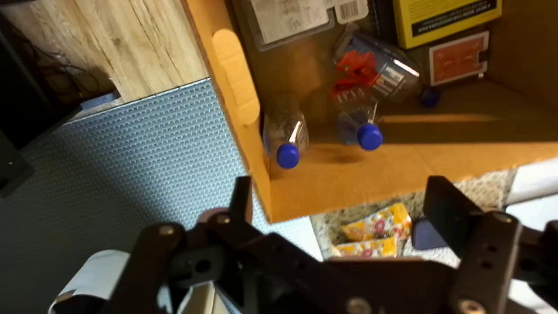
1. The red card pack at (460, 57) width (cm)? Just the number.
9.1
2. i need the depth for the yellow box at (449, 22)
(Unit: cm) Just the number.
46.7
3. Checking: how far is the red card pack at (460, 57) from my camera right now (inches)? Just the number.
20.4
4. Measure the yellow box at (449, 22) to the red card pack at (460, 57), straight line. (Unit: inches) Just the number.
3.0
